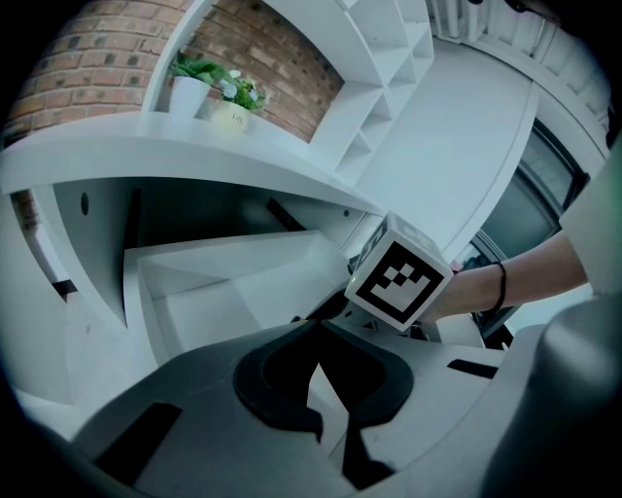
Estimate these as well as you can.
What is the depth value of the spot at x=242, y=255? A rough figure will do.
21 cm
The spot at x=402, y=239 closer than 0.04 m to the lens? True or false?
false
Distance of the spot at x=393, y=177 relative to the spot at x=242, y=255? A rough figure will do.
101 cm
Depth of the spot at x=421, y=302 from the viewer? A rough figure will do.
9 cm
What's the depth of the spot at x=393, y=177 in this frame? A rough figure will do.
85 cm
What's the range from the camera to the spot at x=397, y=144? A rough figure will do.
77 cm
